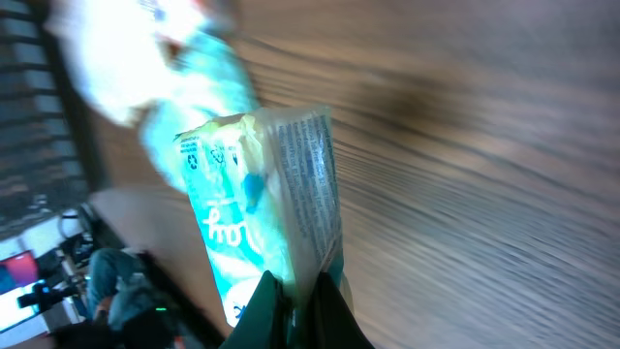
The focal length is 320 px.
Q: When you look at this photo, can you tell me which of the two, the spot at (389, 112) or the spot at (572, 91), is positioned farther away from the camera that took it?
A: Looks like the spot at (389, 112).
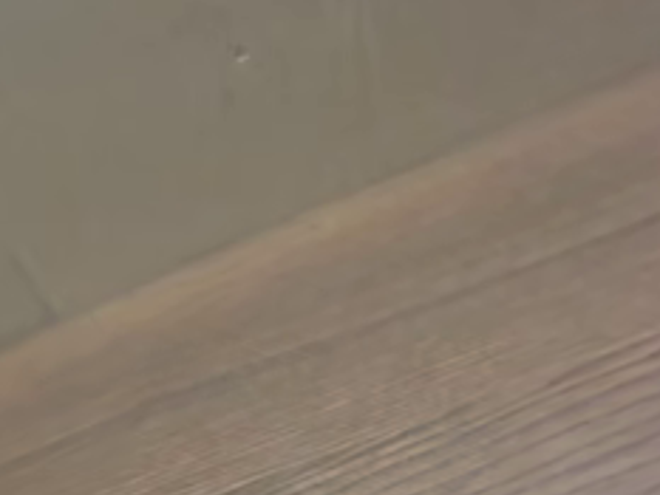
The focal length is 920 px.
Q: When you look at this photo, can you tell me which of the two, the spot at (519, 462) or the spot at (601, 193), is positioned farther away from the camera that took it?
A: Looks like the spot at (601, 193).
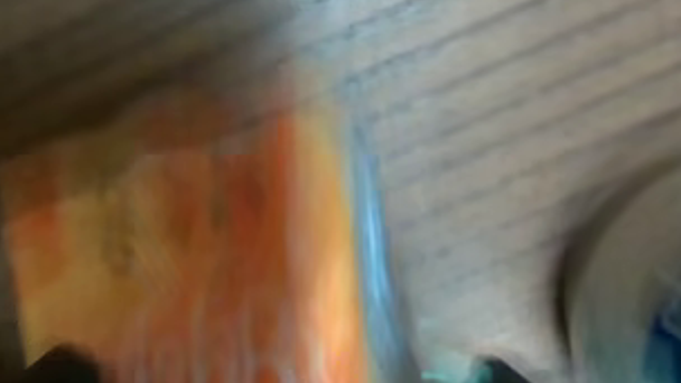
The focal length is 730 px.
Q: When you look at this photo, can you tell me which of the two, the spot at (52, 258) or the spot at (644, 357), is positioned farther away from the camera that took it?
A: Looks like the spot at (644, 357).
